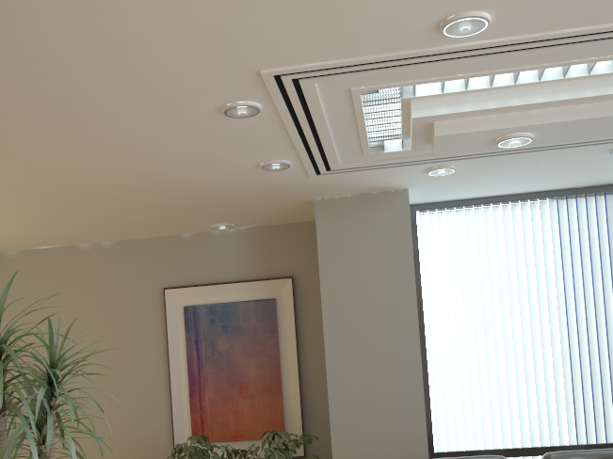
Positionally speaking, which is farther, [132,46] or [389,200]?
[389,200]

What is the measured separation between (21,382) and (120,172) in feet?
8.97

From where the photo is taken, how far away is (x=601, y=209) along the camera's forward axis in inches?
301

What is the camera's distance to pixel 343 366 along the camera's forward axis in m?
6.90

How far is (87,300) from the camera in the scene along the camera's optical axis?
824 centimetres

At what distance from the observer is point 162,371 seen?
8025 millimetres

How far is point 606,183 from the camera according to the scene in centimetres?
753

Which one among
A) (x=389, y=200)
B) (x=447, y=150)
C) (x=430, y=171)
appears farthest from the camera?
(x=389, y=200)

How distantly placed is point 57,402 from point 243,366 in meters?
1.95

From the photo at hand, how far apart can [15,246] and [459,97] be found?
5.08 meters

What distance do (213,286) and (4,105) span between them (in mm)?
3844

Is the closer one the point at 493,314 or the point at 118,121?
the point at 118,121

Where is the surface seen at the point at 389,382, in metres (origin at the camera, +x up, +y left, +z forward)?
(-1.26, -0.69, 6.83)

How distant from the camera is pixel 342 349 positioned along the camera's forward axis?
6.93m

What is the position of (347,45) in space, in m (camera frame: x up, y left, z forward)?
(0.86, -0.19, 4.11)

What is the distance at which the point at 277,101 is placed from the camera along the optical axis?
4.72 metres

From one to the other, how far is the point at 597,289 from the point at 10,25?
565 centimetres

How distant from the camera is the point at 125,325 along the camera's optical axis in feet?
26.7

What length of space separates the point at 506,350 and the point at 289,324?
2.01 meters

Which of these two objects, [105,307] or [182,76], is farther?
[105,307]

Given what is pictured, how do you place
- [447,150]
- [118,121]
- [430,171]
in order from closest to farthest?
[118,121], [447,150], [430,171]

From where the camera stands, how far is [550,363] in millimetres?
7458

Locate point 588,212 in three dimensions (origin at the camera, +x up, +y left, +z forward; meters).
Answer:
(0.14, -2.51, 7.64)
